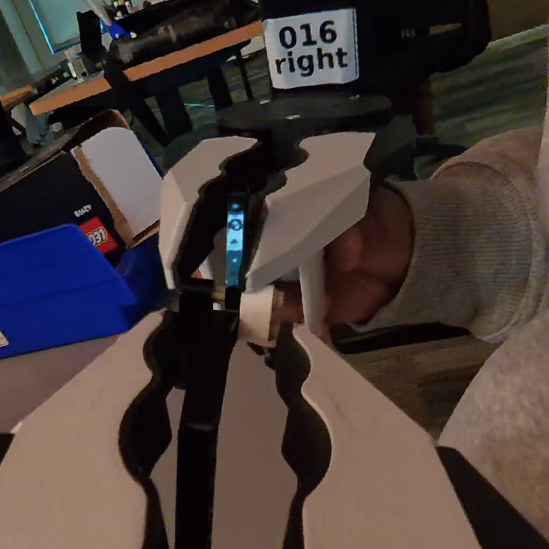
* **range to the long black lego beam near (198, 444):** 124 mm
* **range to the spot at pixel (521, 60):** 3629 mm
* **range to the spot at pixel (182, 384):** 137 mm
* **range to the spot at pixel (512, 173):** 310 mm
* **range to the spot at pixel (325, 133):** 226 mm
